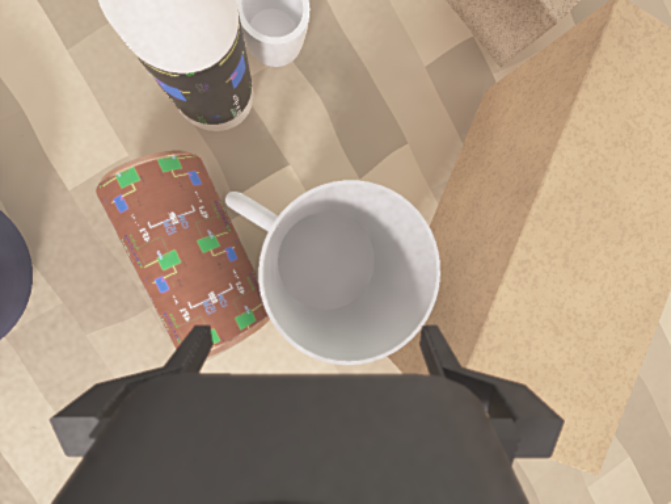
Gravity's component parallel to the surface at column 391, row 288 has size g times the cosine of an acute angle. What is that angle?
4 deg

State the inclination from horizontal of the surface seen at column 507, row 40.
90 deg

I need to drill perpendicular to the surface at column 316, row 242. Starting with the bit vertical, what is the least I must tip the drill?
0 deg

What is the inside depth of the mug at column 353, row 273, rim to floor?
10.1 cm

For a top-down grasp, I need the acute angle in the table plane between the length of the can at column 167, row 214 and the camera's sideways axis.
66 deg

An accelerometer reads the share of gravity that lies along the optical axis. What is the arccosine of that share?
9 deg

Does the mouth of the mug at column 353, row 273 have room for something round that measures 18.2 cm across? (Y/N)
N

